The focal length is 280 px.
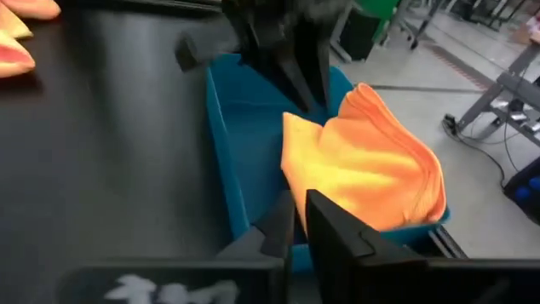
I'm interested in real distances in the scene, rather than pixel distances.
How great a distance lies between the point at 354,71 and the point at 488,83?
1974mm

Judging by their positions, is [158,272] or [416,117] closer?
[158,272]

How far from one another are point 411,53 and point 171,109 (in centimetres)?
381.0

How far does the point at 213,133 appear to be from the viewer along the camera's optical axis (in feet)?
1.05

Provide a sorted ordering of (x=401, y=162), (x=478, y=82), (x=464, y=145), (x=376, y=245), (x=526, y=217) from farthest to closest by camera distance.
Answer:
(x=478, y=82), (x=464, y=145), (x=526, y=217), (x=401, y=162), (x=376, y=245)

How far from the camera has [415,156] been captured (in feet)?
0.82

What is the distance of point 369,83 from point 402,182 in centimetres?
249.3

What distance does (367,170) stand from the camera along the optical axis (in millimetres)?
266

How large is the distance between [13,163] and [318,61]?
0.914 feet

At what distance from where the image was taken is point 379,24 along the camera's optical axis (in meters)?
2.73

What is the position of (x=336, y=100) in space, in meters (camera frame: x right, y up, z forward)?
(0.092, 0.071, 0.381)

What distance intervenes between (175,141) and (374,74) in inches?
107.72

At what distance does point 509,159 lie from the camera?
2157 mm

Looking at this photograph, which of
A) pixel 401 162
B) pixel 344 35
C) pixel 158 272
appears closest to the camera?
pixel 158 272

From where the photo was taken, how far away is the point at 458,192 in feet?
5.77

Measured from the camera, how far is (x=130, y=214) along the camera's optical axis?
0.765 feet

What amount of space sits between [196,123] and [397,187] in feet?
0.76

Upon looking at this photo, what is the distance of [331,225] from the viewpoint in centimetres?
7.3

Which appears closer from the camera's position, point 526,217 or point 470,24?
point 526,217

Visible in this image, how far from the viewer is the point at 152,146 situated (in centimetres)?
29.0

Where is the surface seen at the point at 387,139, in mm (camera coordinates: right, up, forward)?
(116, 13, 272)

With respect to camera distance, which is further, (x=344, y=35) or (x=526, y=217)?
(x=344, y=35)

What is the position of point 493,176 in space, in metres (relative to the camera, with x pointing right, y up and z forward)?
(1.626, -0.179, 1.971)
